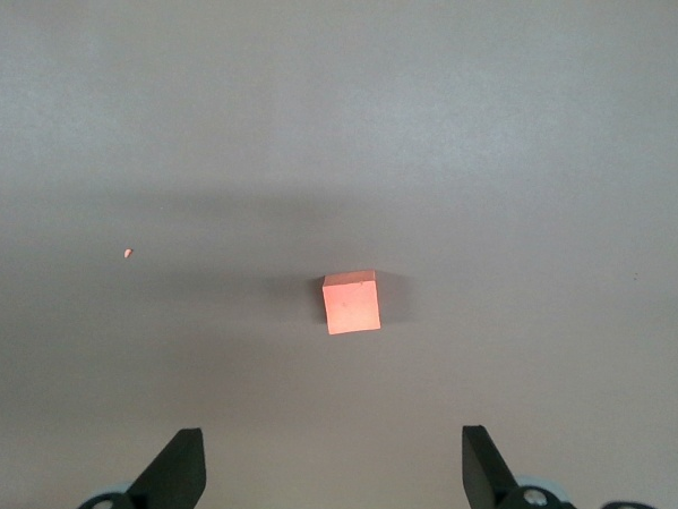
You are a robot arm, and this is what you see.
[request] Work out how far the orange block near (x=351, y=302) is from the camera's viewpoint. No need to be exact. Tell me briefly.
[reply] About 51 cm from the camera.
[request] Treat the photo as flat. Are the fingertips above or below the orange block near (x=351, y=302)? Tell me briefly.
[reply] In the photo, the fingertips are below the orange block near (x=351, y=302).
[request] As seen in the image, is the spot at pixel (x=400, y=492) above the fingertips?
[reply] No.
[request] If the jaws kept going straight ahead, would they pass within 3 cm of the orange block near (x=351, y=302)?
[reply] yes
